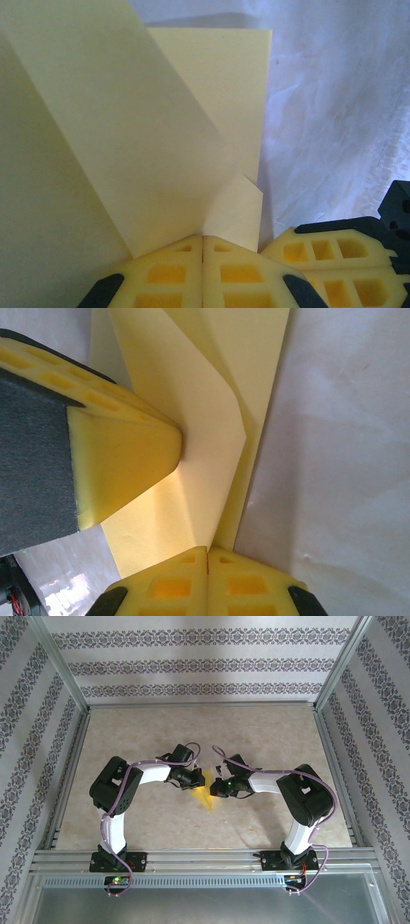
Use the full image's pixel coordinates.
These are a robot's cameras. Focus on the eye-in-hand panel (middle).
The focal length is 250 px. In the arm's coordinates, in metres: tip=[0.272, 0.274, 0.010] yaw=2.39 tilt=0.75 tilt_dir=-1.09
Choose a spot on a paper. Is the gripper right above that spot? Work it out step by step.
Paper: pixel (211, 404)
Where the gripper would land: (209, 558)
Offset right in the picture ≈ 0.003 m
Offset up in the picture ≈ 0.056 m
Picture right, in the arm's axes = (cos(yaw), sin(yaw)) = (cos(2.39), sin(2.39)) = (-0.731, 0.683)
Picture up, in the arm's axes = (-sin(yaw), cos(yaw)) = (-0.683, -0.731)
Move = offset right × picture right + offset up × picture up = 0.003 × (-0.731, 0.683) + 0.056 × (-0.683, -0.731) = (-0.040, -0.039) m
Target = tip + move = (0.272, 0.274) + (-0.040, -0.039) = (0.232, 0.235) m
Distance to move = √((-0.040)² + (-0.039)²) = 0.056 m
Lined up (within 0.02 m)? 0.056 ≥ 0.02, so no
